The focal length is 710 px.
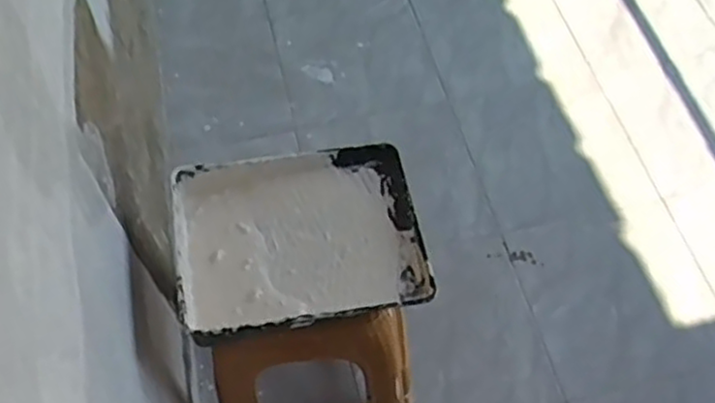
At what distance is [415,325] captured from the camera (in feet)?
4.800

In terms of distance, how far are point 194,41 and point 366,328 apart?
43.00 inches

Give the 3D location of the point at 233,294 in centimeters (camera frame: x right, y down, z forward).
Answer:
(-17.7, 13.2, 102.0)

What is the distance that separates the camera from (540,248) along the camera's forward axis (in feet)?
5.028

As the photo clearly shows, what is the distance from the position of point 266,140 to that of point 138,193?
542 millimetres

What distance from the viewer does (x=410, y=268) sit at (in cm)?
102.1

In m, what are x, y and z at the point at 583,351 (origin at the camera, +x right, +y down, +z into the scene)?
(0.449, 0.297, 1.415)

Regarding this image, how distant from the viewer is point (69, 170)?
0.812 meters

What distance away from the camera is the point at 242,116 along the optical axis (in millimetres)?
1717

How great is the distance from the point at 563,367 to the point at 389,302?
1.893ft

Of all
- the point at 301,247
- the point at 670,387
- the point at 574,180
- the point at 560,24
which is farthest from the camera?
the point at 560,24

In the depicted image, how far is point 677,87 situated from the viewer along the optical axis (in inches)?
68.93

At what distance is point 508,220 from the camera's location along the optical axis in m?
1.579

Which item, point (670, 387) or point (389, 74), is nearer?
point (670, 387)

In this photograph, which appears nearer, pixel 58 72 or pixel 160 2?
pixel 58 72

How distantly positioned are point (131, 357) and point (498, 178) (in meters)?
0.980

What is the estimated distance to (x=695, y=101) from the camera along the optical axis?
5.693ft

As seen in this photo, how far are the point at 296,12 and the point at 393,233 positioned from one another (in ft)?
3.480

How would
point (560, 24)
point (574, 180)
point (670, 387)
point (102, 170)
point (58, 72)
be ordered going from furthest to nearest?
point (560, 24), point (574, 180), point (670, 387), point (102, 170), point (58, 72)

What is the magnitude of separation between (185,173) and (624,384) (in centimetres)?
92.4

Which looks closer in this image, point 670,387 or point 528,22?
point 670,387

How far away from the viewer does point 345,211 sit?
1.078 metres

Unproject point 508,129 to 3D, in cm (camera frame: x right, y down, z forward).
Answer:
(35.3, -16.9, 167.1)
